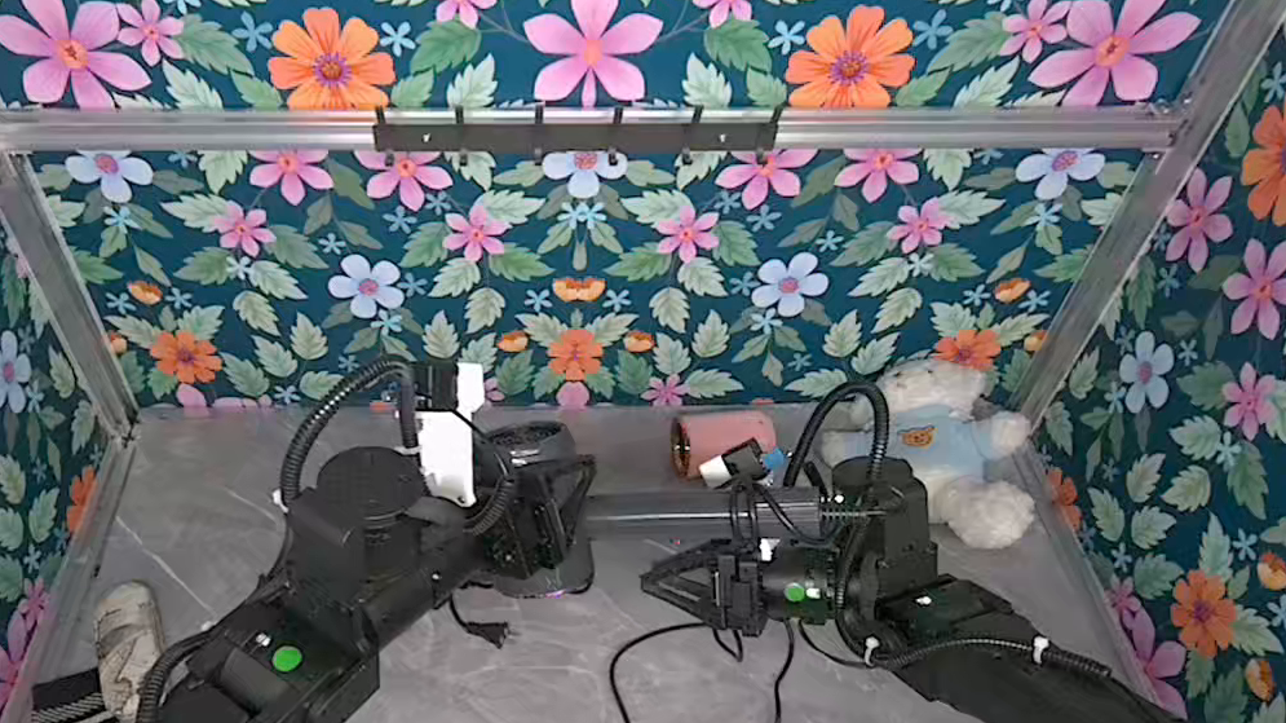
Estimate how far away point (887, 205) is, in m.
1.04
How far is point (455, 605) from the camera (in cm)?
104.1
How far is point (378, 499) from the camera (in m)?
0.50
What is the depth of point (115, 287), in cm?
112.2
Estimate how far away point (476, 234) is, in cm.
106.7
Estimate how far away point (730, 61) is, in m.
0.92
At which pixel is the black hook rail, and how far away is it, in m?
(540, 136), 0.934 m
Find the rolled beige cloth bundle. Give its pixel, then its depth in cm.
(127, 621), 99.1 cm
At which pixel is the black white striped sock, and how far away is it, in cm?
(58, 719), 95.0 cm
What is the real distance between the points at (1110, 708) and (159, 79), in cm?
94.5
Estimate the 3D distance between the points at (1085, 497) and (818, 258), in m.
0.44
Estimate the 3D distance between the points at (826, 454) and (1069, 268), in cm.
34.5
